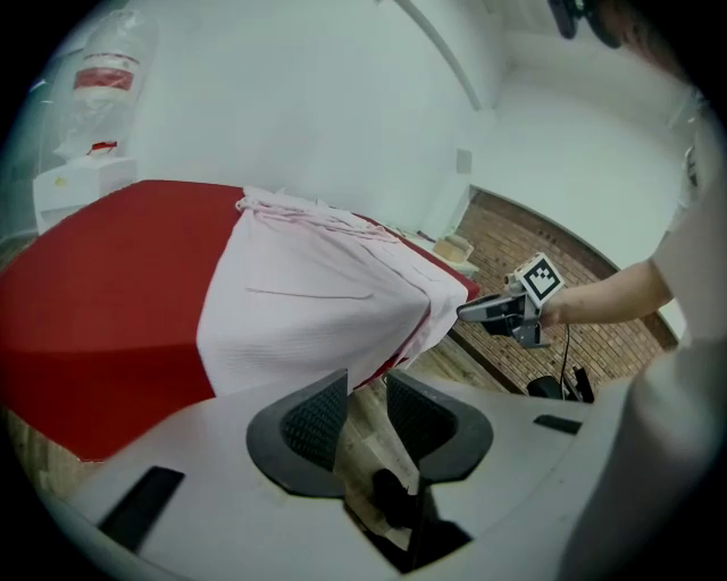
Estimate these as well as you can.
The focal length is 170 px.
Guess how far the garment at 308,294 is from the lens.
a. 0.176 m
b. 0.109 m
a.
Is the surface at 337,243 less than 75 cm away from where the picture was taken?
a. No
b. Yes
b.
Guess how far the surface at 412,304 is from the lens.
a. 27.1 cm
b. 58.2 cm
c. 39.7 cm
a.
